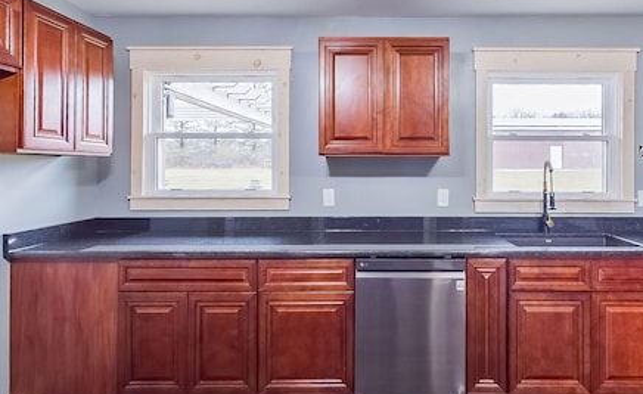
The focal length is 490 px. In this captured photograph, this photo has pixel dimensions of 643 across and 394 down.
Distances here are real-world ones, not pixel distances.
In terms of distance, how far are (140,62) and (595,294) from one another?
318cm

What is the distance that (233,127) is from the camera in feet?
11.4

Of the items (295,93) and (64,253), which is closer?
(64,253)

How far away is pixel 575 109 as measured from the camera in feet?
10.5

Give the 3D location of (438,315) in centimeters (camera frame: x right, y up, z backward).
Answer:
(64, -63, -266)

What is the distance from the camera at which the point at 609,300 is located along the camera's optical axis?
258 cm

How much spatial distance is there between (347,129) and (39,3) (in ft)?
5.90

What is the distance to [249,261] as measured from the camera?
9.15 feet

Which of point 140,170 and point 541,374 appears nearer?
point 541,374

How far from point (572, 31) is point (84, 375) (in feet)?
11.9

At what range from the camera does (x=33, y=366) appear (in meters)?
2.90

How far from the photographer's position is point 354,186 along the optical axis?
3.38m

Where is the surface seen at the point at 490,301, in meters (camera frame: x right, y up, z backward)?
(0.93, -0.57, -2.66)

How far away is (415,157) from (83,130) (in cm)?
193

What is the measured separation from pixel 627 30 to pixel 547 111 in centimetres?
77

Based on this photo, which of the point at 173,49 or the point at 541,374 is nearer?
the point at 541,374

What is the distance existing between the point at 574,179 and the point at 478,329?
135cm

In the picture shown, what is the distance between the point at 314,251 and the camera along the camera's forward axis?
2.74 meters

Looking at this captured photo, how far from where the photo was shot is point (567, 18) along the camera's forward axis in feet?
10.3

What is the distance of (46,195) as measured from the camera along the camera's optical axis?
3143 millimetres

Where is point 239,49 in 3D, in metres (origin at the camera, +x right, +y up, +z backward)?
(-0.54, 1.00, -3.36)
